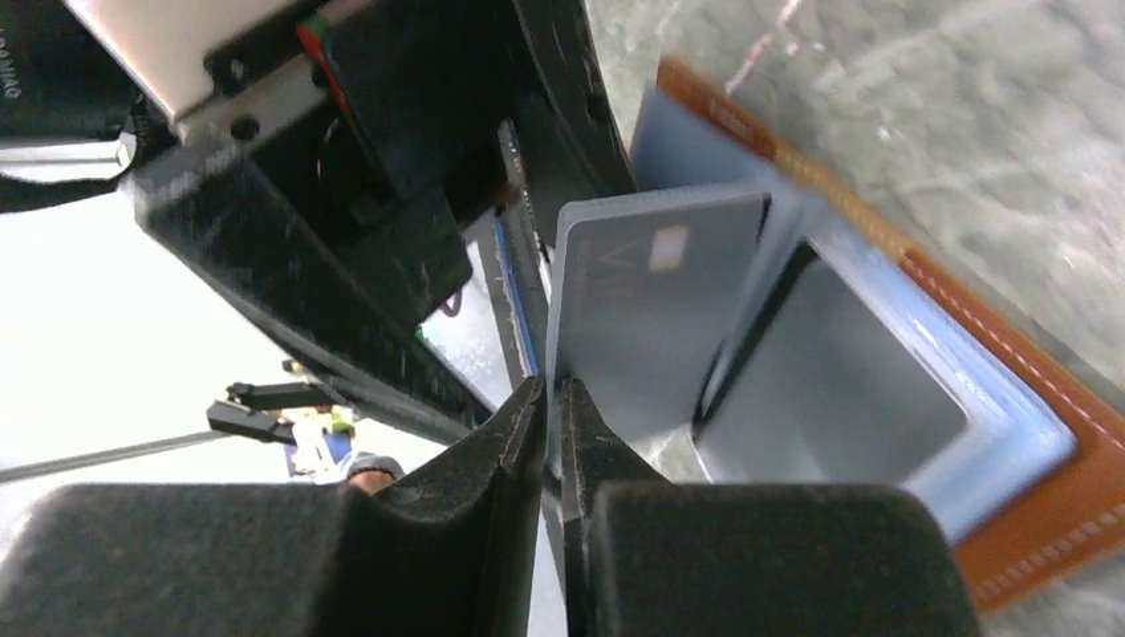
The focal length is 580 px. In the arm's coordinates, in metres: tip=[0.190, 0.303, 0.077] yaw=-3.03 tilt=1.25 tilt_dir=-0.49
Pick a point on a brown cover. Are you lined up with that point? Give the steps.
Brown cover: at (1060, 524)
Going straight down, the gripper lands at: (550, 388)
Gap right in the image: about 0.082 m
Gap up in the image: about -0.001 m
Image right, in the arm's axes = (cos(yaw), sin(yaw)) = (cos(-3.03), sin(-3.03)) = (-0.994, -0.111)
Image up, in the arm's axes = (-sin(yaw), cos(yaw)) = (0.111, -0.994)
Move = gap right * image right + gap up * image up = 0.082 * (-0.994, -0.111) + (-0.001) * (0.111, -0.994) = (-0.082, -0.008) m
New position = tip + move = (0.190, 0.303) + (-0.082, -0.008) = (0.108, 0.295) m
Length of the move = sqrt((-0.082)^2 + (-0.008)^2) = 0.082 m
Lined up (within 0.02 m)? 0.082 >= 0.02, so no
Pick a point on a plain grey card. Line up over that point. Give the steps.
Plain grey card: at (654, 251)
Going straight down, the gripper lands at: (550, 388)
Gap right in the image: about 0.015 m
Gap up in the image: about 0.038 m
Image right, in the arm's axes = (cos(yaw), sin(yaw)) = (cos(-3.03), sin(-3.03)) = (-0.994, -0.111)
Image up, in the arm's axes = (-sin(yaw), cos(yaw)) = (0.111, -0.994)
Move = gap right * image right + gap up * image up = 0.015 * (-0.994, -0.111) + 0.038 * (0.111, -0.994) = (-0.011, -0.039) m
New position = tip + move = (0.190, 0.303) + (-0.011, -0.039) = (0.179, 0.264) m
Length of the move = sqrt((-0.011)^2 + (-0.039)^2) = 0.041 m
Lined up before the move (within 0.02 m)? 0.041 >= 0.02, so no
